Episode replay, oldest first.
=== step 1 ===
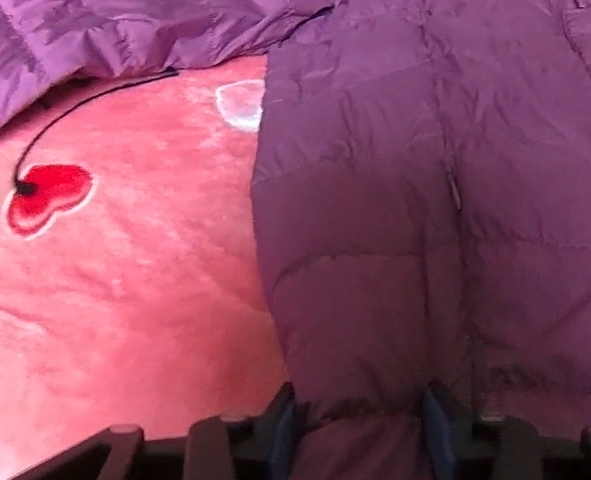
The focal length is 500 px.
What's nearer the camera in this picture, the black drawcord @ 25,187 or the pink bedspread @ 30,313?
the pink bedspread

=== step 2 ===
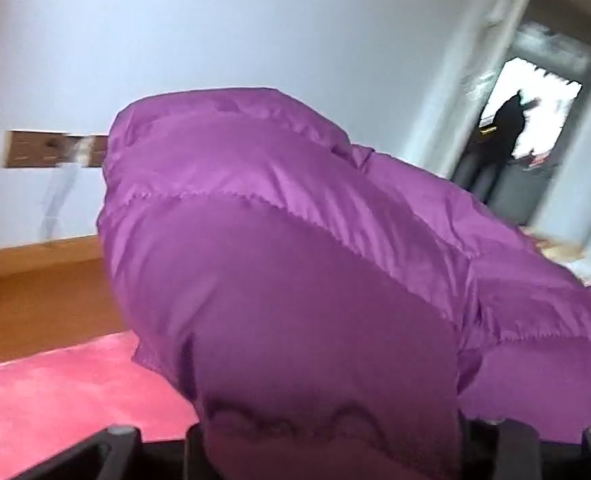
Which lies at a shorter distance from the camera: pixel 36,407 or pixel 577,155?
pixel 36,407

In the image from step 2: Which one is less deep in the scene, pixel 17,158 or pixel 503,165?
pixel 17,158

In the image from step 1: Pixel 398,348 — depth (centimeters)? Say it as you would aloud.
fifteen centimetres

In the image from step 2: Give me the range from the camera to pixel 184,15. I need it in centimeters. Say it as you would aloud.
one hundred twenty-one centimetres

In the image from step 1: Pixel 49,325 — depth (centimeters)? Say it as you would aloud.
seventeen centimetres

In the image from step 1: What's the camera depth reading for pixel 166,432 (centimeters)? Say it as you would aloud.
fifteen centimetres

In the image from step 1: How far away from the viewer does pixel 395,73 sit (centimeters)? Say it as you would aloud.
twenty-four centimetres

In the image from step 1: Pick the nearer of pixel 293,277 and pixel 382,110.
pixel 293,277

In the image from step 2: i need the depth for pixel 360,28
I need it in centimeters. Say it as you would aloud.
one hundred eighty-four centimetres

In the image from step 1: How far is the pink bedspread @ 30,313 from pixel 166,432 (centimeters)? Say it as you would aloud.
seven centimetres

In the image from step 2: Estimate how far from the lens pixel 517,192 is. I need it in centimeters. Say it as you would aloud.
two hundred seventy-three centimetres

